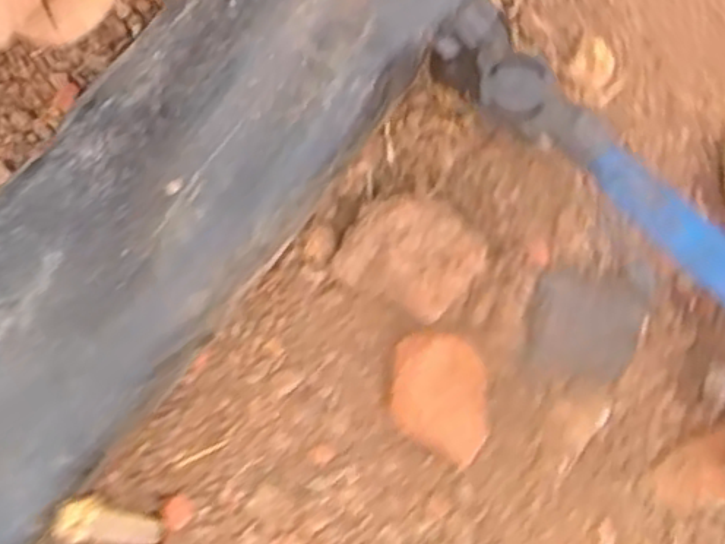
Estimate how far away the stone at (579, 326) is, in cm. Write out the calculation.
Edges: (526, 314), (648, 314)
Physical size ~ 5.8 cm
Size in the image = 648 - 526 = 122 px
Focal length ~ 870 px
Depth = focal length * physical size / size in the image = 870 * 5.8 / 122 = 41.4 cm
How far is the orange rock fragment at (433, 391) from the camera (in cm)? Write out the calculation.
Edges: (456, 334), (457, 466)
Physical size ~ 6.0 cm
Size in the image = sqrt((457 - 456)**2 + (466 - 334)**2) = 132 px
Depth = focal length * physical size / size in the image = 870 * 6.0 / 132 = 39.5 cm
